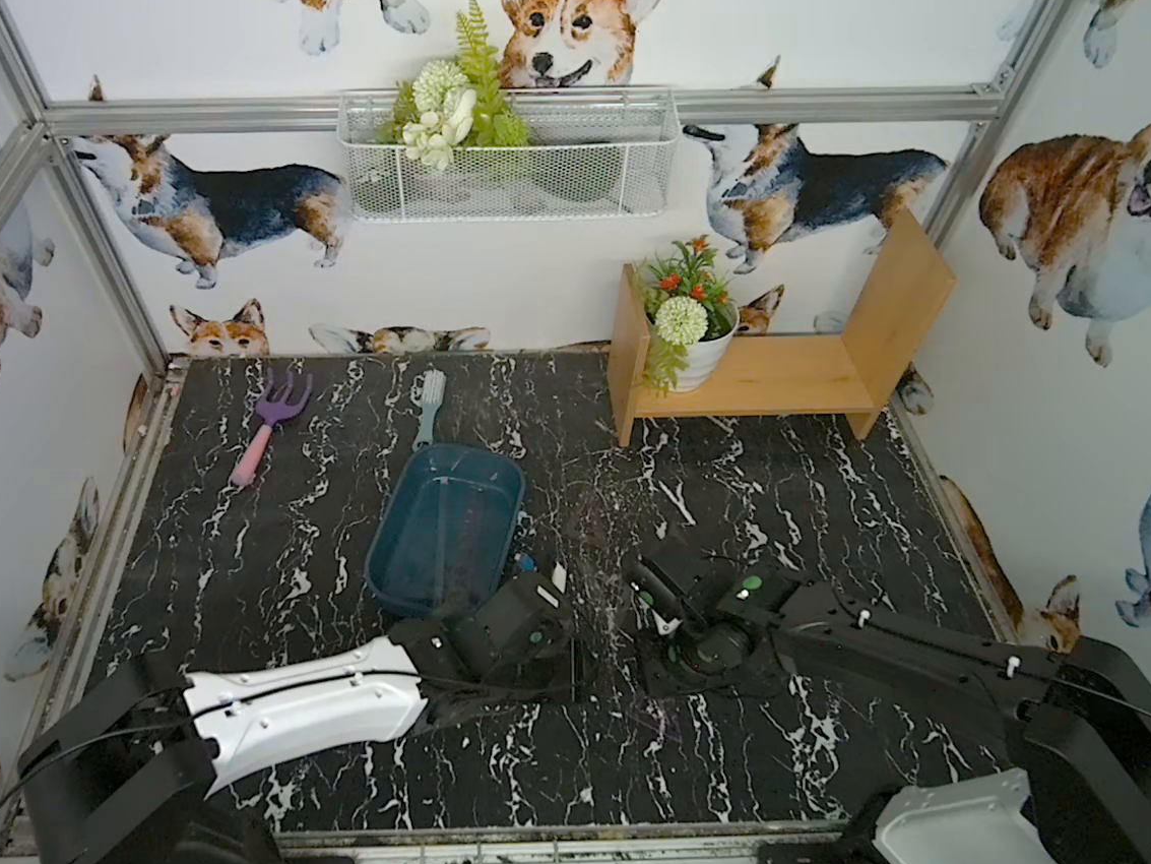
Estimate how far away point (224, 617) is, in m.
0.954
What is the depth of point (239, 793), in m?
0.818
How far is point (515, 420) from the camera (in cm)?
116.0
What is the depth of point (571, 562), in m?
0.996
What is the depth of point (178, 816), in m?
0.433
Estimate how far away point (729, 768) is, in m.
0.834
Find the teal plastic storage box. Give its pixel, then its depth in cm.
(446, 527), 102.9 cm
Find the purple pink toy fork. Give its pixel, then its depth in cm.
(274, 409), 117.5 cm
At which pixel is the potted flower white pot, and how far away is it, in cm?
(691, 308), 96.1 cm
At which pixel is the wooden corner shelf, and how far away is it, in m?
(887, 310), 1.076 m
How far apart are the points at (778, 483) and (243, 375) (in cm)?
83.9
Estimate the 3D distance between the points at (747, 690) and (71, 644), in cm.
83.4
